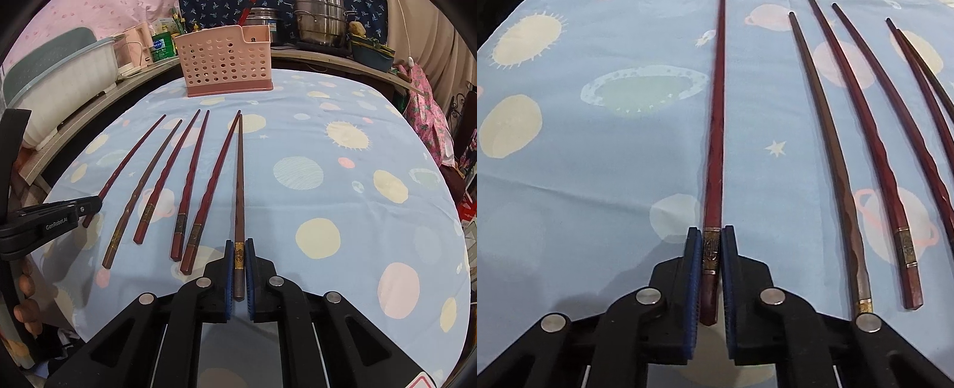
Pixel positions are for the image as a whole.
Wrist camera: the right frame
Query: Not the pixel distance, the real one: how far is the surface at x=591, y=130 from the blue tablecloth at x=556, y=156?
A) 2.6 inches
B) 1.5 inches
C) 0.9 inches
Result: C
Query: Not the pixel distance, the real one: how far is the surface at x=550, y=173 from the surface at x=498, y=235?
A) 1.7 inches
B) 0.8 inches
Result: A
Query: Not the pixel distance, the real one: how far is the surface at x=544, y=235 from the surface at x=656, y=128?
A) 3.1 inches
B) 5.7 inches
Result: A
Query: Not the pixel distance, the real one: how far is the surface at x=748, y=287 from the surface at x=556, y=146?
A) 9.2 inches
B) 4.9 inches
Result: B
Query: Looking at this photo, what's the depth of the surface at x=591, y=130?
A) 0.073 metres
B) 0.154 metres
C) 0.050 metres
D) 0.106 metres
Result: B
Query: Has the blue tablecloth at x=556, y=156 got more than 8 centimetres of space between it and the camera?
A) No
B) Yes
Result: B
